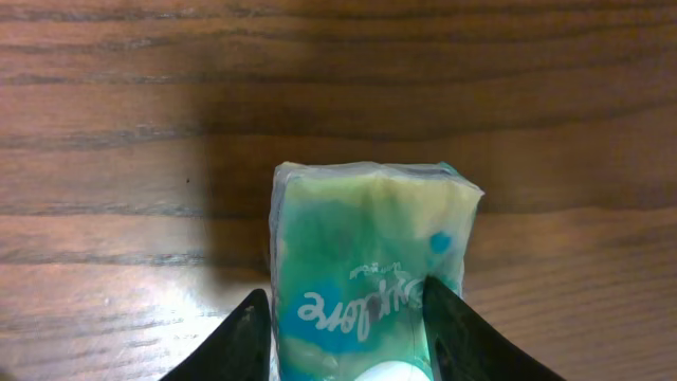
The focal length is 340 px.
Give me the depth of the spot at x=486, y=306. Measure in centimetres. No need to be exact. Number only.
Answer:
12
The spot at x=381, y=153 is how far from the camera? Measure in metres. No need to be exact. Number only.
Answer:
0.11
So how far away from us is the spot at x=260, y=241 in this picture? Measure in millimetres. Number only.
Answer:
104
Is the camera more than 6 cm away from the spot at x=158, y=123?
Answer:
yes
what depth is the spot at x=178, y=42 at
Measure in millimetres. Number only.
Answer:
91
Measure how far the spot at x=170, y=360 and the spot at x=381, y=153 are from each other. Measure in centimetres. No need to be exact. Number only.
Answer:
9
